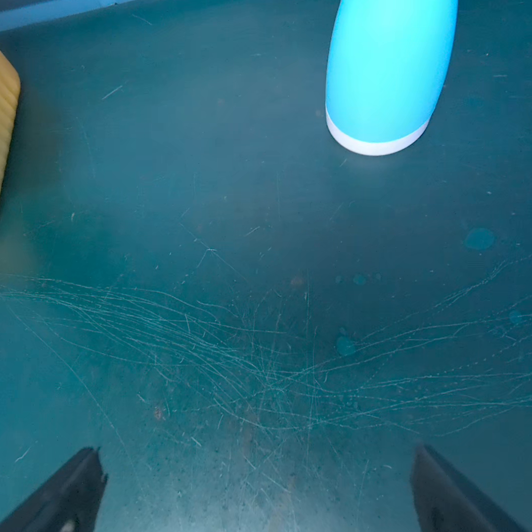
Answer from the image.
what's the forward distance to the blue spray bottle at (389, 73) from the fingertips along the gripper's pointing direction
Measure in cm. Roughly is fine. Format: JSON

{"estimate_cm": 19}

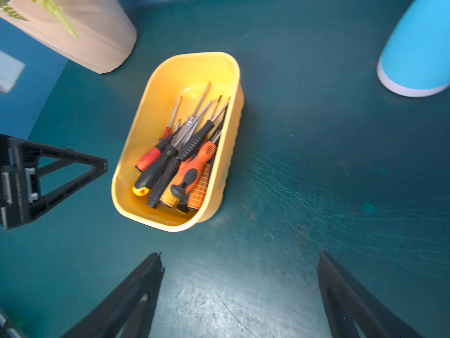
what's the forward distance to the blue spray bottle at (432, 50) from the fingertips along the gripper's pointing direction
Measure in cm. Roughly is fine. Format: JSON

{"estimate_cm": 16}

